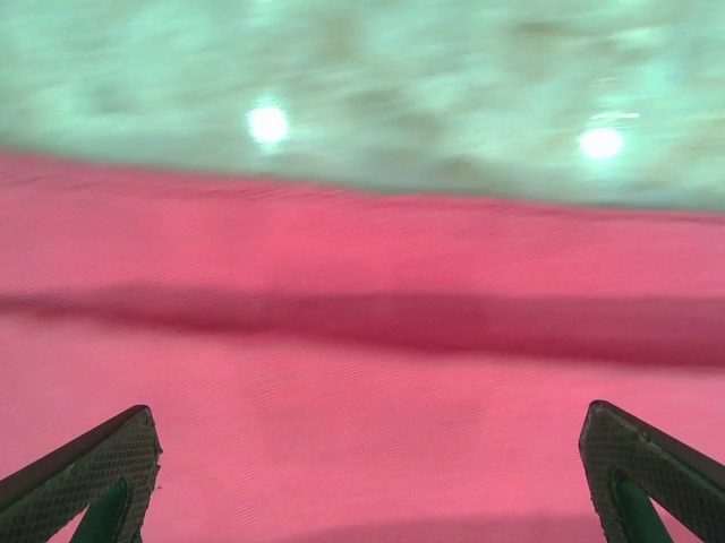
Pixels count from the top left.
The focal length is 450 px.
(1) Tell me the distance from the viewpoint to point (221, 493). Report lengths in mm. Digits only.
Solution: 166
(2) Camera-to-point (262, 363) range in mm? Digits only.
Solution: 145
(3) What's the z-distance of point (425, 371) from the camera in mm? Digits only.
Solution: 142
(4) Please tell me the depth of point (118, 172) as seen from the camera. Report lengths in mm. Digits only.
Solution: 127
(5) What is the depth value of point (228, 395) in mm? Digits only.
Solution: 151
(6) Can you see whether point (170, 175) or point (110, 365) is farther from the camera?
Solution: point (110, 365)
